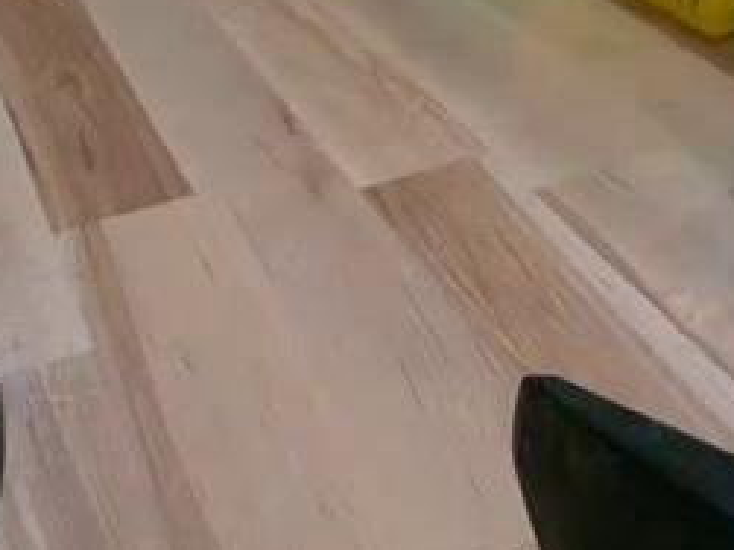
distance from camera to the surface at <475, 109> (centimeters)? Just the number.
31.5
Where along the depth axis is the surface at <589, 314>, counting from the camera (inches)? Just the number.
9.7
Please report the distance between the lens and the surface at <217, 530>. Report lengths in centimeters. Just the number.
19.3
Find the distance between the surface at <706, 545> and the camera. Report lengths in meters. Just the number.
0.080
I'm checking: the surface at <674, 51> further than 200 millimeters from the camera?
yep
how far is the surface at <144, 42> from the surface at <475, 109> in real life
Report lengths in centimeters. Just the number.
12.7
